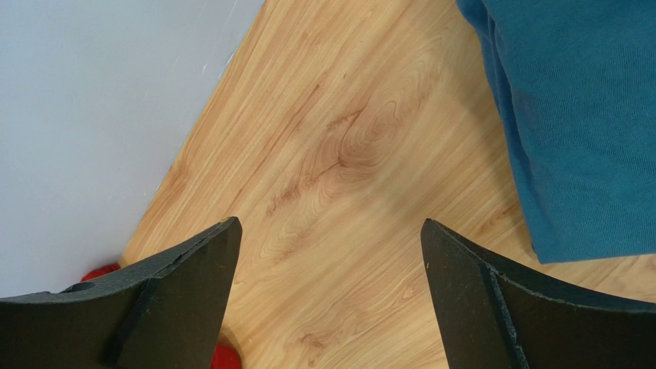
Relative to the end effector, the blue cloth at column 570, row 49 falls on the right.
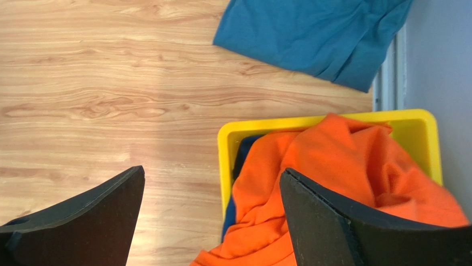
Relative to the end effector, the yellow bin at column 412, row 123 falls on the right.
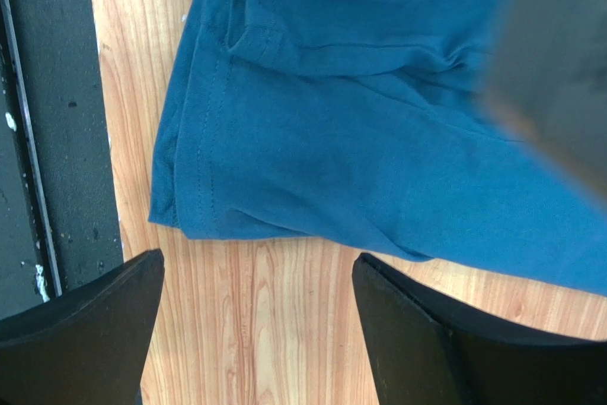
Relative to the end effector, the blue cloth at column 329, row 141 falls on the right.
